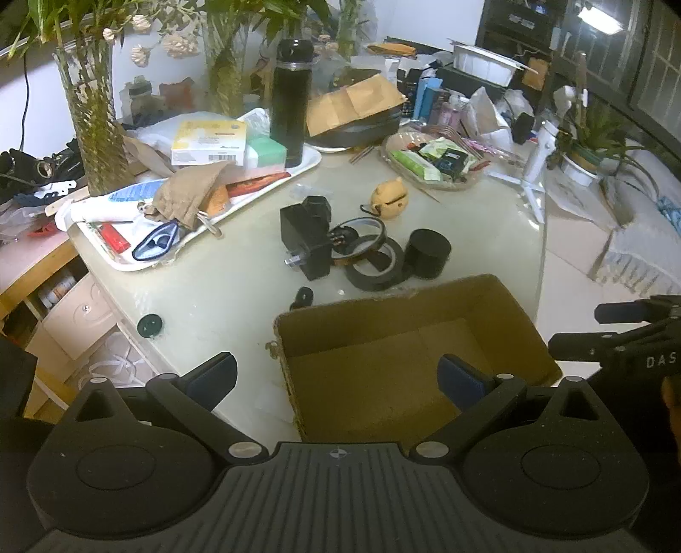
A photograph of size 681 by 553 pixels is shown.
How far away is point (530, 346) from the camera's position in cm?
26.4

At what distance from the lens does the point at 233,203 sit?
45.7cm

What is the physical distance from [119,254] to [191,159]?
16.8 centimetres

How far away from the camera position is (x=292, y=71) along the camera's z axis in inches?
16.73

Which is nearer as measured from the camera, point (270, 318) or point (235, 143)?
point (270, 318)

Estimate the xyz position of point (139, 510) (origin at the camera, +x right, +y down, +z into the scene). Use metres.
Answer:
(-0.034, 0.039, 0.036)

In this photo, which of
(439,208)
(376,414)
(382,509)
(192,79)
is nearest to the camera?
(382,509)

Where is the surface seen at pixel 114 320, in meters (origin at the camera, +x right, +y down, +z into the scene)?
(-0.588, 0.098, 0.679)

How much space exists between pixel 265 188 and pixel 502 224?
1.415ft

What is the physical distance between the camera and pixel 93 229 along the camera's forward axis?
0.363 metres

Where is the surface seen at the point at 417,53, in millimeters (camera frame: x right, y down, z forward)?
(300, -868, 937)

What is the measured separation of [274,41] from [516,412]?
0.829 m

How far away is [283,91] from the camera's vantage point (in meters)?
0.450

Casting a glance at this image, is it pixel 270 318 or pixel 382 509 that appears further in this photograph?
pixel 270 318

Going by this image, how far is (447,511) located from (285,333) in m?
0.229

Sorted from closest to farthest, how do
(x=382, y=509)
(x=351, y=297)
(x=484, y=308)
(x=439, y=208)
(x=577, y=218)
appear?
(x=382, y=509)
(x=484, y=308)
(x=351, y=297)
(x=439, y=208)
(x=577, y=218)

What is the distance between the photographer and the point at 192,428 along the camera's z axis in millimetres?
65

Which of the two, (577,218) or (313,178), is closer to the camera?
(313,178)

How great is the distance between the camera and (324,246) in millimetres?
346

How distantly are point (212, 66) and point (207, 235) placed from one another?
326 mm

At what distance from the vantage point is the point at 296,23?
1.753ft

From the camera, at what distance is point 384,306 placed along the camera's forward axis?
28.3 cm

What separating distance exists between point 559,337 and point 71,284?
2.888 feet
